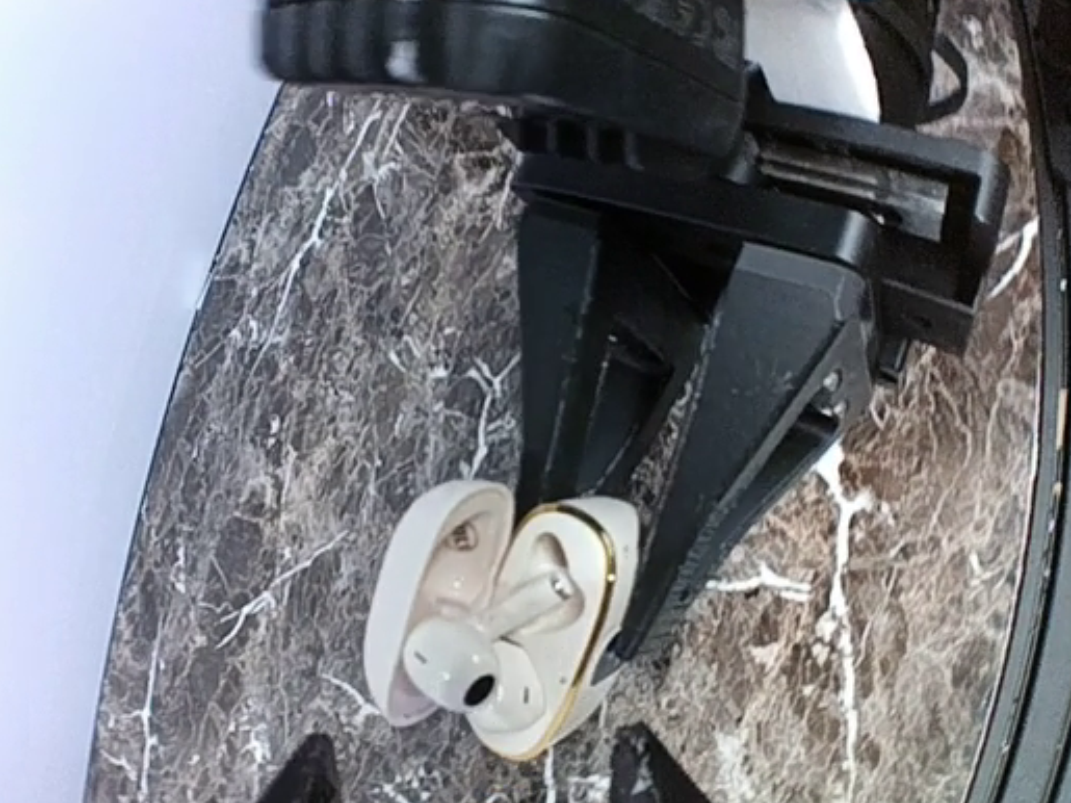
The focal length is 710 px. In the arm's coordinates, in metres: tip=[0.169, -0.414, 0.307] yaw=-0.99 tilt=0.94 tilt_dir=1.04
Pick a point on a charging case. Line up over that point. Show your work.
Charging case: at (579, 593)
Spot straight below the gripper: (567, 737)
Error right in the picture ~ 0.007 m
Error up in the picture ~ 0.027 m
Picture right, in the arm's axes = (cos(yaw), sin(yaw)) = (cos(-0.99), sin(-0.99)) = (0.549, -0.836)
Picture up, in the arm's axes = (-sin(yaw), cos(yaw)) = (0.836, 0.549)
Move = error right * picture right + error up * picture up = 0.007 * (0.549, -0.836) + 0.027 * (0.836, 0.549) = (0.026, 0.009) m
New position = tip + move = (0.169, -0.414) + (0.026, 0.009) = (0.195, -0.405) m
Length of the move = sqrt(0.026**2 + 0.009**2) = 0.028 m
Lined up already (within 0.02 m)? 0.028 >= 0.02, so no
